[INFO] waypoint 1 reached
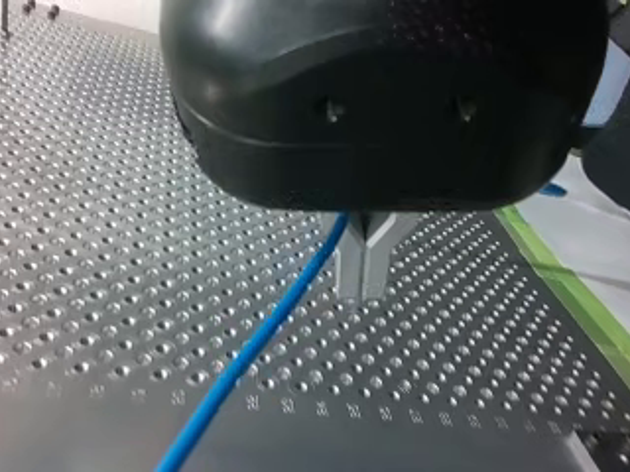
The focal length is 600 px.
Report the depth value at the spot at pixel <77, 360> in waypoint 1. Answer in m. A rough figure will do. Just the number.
0.31
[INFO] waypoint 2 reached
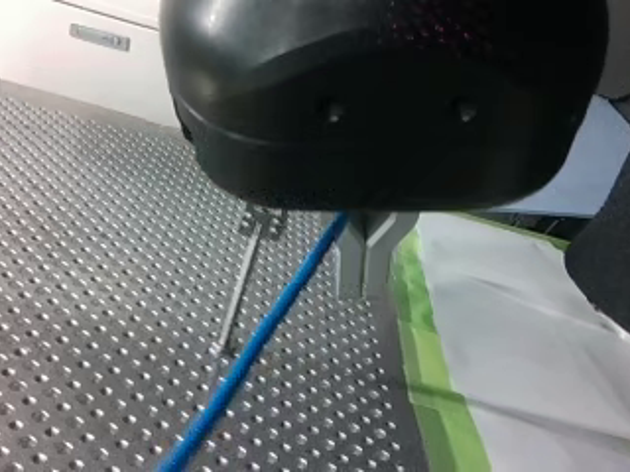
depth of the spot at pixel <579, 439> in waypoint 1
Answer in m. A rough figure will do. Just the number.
0.37
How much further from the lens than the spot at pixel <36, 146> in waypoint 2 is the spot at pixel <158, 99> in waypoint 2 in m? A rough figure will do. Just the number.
0.61
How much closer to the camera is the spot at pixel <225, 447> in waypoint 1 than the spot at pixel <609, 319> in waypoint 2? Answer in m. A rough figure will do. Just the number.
0.49
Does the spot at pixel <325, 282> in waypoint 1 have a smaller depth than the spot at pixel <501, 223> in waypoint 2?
yes
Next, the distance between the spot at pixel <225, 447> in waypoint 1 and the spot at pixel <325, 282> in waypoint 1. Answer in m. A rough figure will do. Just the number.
0.17
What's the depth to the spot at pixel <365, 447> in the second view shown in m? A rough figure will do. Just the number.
0.41
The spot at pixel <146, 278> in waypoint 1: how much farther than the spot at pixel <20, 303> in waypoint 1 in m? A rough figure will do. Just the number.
0.05
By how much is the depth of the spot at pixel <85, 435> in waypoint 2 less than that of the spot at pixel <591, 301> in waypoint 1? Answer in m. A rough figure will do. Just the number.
0.20
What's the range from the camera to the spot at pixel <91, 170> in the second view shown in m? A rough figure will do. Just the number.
0.65
